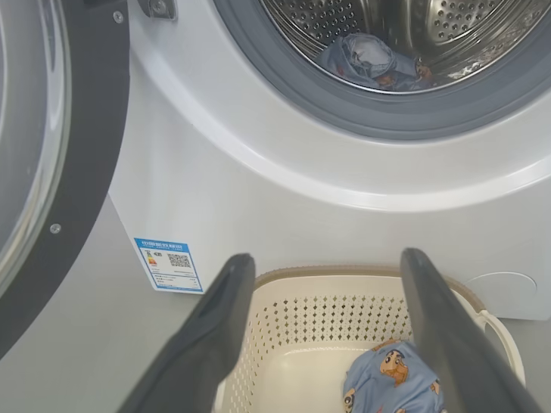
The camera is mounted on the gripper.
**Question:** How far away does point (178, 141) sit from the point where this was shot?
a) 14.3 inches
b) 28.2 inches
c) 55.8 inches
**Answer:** a) 14.3 inches

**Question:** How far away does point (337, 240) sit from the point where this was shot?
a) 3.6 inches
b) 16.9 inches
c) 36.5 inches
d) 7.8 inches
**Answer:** b) 16.9 inches

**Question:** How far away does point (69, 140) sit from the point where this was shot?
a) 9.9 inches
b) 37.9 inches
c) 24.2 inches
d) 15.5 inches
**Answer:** a) 9.9 inches

